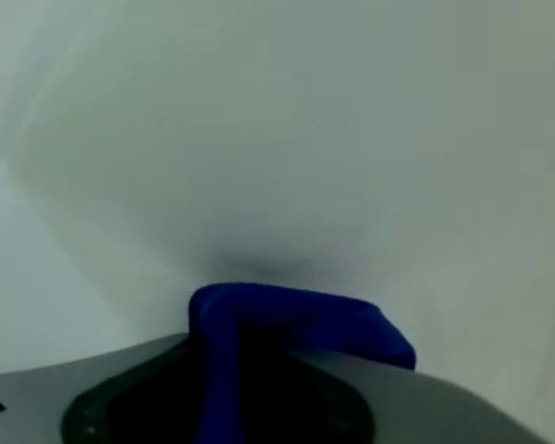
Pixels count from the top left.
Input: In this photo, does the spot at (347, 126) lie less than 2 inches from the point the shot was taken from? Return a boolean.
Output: False
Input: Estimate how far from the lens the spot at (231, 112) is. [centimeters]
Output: Around 11.1 centimeters.
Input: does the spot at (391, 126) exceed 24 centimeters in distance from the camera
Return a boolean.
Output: False
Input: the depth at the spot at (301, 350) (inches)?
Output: Around 3.2 inches.
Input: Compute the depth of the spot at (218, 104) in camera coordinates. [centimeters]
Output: Around 10.9 centimeters.
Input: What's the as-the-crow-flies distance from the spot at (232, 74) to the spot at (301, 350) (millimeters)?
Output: Around 127 millimeters.
